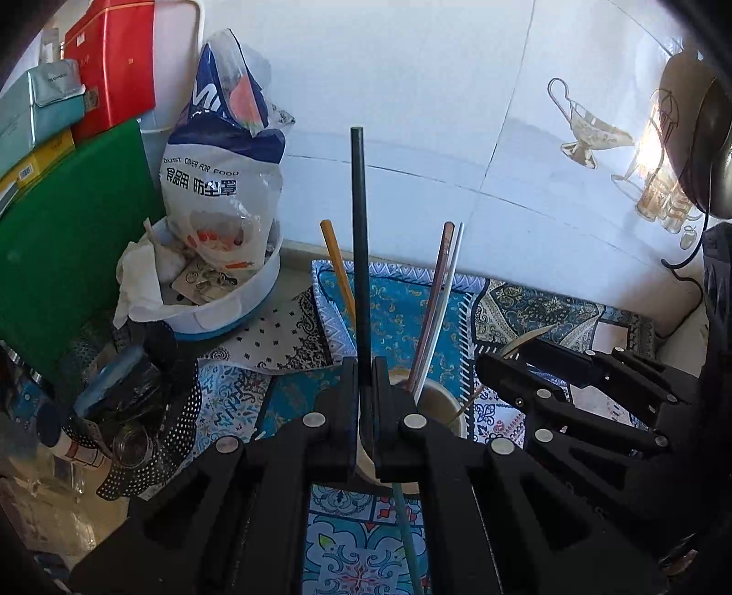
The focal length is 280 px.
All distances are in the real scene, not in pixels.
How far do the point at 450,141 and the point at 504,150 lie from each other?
59 millimetres

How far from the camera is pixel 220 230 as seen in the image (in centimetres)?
22.5

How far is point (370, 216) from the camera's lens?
330 millimetres

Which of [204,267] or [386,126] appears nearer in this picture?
[386,126]

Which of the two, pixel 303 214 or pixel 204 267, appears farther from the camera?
pixel 303 214

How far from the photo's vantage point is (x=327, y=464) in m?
0.07

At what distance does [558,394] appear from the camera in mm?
96

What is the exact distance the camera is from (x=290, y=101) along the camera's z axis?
23.5cm

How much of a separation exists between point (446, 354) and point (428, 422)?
27.7cm

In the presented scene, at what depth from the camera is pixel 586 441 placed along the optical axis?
6.8 centimetres

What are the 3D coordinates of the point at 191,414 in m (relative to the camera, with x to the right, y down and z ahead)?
(-0.168, 0.115, 0.214)

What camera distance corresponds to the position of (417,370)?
0.673ft

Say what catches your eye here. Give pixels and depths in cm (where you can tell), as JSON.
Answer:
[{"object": "dark chopstick", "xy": [359, 238]}, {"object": "white tub", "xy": [229, 316], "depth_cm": 24.5}, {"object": "white tiled wall", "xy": [412, 115], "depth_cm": 23.2}, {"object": "green box", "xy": [69, 229]}, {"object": "plastic bag", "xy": [224, 174], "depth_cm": 19.3}]

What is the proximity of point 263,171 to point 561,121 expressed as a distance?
0.29 meters

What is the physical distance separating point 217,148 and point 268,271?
5.30 inches

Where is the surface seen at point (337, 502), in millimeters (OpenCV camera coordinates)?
(-27, 197, 213)

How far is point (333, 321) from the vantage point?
0.31 meters
